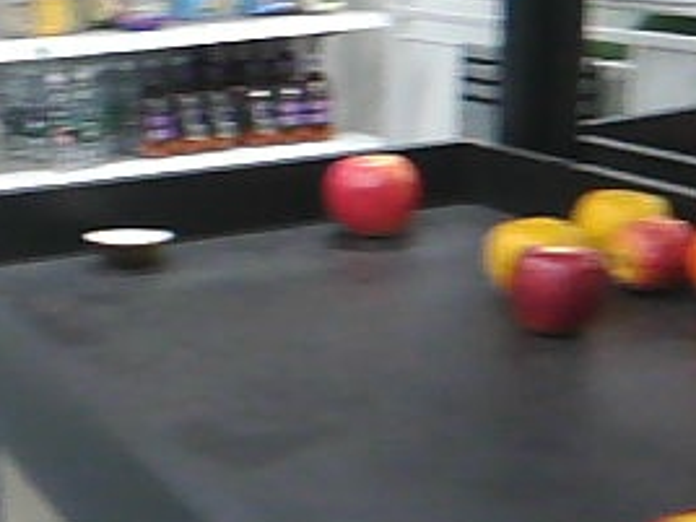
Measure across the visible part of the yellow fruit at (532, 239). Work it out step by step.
Actual size ≈ 8.2 cm
Endpoints: (483, 267), (565, 221)
Size in the image = √((565 - 483)² + (267 - 221)²) = 94 px
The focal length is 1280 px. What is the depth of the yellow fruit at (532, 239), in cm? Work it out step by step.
Distance = focal length × actual size / size in the image = 1280 × 8.2 / 94 = 111.7 cm
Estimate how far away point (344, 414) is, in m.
0.936
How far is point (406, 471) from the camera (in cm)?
84.0
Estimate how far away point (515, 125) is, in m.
1.501
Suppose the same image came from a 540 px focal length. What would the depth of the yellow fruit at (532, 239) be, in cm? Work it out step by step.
Distance = focal length × actual size / size in the image = 540 × 8.2 / 94 = 47.1 cm
